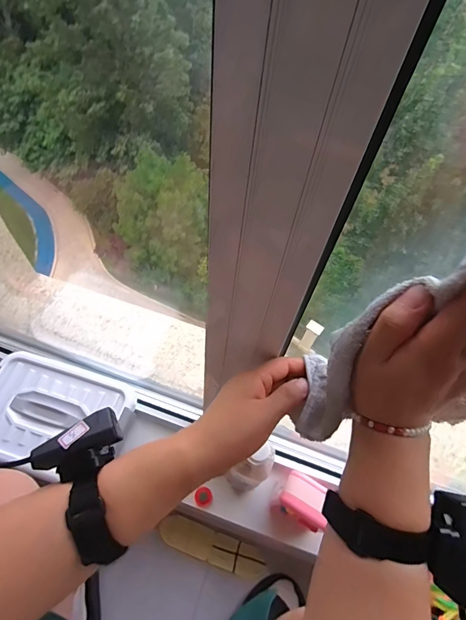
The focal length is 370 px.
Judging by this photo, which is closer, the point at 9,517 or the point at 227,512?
the point at 9,517

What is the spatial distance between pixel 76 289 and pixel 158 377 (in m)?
0.34

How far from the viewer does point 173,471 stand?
0.957ft

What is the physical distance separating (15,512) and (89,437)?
69mm

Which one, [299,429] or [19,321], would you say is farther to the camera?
[19,321]

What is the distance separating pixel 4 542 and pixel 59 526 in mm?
35

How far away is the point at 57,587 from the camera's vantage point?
10.60 inches

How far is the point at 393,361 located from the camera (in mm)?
247

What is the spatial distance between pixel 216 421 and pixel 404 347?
15.7 centimetres

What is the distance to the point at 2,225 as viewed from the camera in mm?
789

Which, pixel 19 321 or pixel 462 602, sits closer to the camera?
pixel 462 602

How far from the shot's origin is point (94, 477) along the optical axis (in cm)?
29.3

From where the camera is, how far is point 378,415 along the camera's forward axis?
27.1 cm

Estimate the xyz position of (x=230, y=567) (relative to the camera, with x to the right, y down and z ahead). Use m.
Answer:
(-0.004, 0.534, 0.761)

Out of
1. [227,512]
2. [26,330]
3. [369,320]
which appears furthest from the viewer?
[26,330]

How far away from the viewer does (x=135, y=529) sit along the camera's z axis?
0.29 m

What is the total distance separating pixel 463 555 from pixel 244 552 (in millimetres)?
632

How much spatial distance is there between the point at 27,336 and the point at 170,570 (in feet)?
1.89

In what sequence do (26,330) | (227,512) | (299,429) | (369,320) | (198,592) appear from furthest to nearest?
(26,330) > (198,592) > (227,512) > (299,429) > (369,320)

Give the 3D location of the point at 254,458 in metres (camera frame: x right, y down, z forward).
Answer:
(0.030, 0.207, 0.511)

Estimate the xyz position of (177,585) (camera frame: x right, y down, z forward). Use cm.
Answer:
(-11.1, 55.2, 73.7)

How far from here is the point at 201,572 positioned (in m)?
0.75

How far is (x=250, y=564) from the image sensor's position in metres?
0.77
